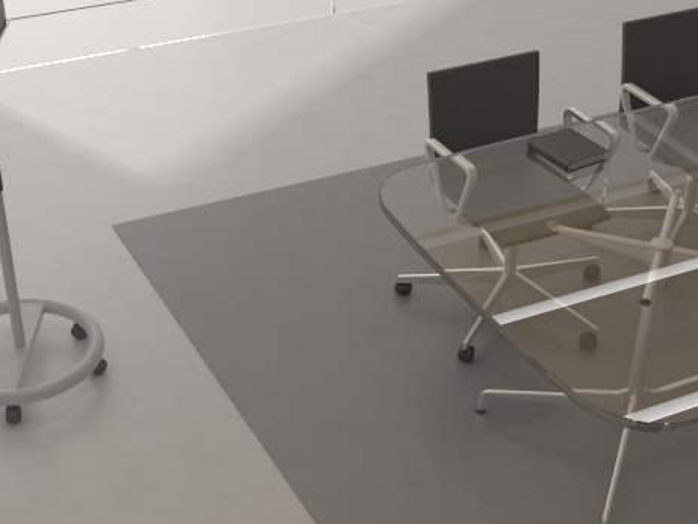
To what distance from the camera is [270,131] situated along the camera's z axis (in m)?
5.74

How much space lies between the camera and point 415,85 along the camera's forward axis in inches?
242

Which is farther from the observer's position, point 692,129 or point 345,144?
point 345,144

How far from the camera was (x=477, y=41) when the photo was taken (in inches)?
259

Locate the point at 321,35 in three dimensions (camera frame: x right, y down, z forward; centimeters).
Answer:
(-13, -110, 661)

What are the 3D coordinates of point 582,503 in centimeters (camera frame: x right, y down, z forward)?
(67, 69, 380)

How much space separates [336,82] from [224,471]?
2.69m

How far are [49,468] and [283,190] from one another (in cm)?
178

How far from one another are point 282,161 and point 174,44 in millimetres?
1281

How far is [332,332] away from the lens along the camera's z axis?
449 cm

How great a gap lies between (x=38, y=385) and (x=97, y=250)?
3.14 feet

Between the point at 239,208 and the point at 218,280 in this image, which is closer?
the point at 218,280

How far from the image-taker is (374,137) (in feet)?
18.7

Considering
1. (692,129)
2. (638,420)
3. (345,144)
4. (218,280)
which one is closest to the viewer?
(638,420)

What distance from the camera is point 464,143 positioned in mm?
4483

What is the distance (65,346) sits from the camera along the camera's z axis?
441 cm

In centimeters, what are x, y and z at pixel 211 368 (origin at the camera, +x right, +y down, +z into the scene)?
(-44, 34, 431)

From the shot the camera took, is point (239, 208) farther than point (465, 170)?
Yes

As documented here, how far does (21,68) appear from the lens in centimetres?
623

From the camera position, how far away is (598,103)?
6.02 meters

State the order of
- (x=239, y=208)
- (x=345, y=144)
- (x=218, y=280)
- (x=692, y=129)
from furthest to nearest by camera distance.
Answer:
(x=345, y=144) → (x=239, y=208) → (x=218, y=280) → (x=692, y=129)

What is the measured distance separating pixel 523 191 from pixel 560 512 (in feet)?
3.02

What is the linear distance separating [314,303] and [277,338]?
0.24 m
